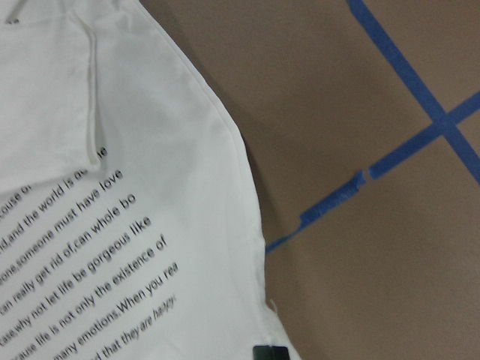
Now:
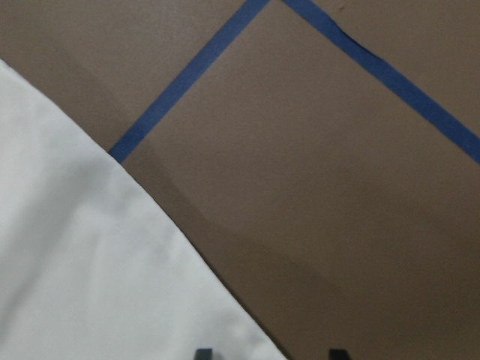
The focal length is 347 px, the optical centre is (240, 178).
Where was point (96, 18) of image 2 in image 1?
out of view
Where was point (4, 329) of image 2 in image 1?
out of view
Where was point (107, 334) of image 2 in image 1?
out of view
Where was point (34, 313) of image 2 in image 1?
out of view
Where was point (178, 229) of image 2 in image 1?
out of view
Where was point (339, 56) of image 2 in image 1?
out of view
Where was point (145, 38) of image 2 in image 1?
out of view
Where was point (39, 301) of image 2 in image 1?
out of view
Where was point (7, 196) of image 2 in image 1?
out of view
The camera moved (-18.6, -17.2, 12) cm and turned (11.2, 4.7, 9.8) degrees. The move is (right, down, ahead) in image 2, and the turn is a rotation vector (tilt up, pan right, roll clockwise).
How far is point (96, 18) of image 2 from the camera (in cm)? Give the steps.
Match in image 1: out of view, so can't triangulate
Depth ≈ 20.2 cm
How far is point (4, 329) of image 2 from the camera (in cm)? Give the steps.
Match in image 1: out of view, so can't triangulate
Depth ≈ 18.9 cm
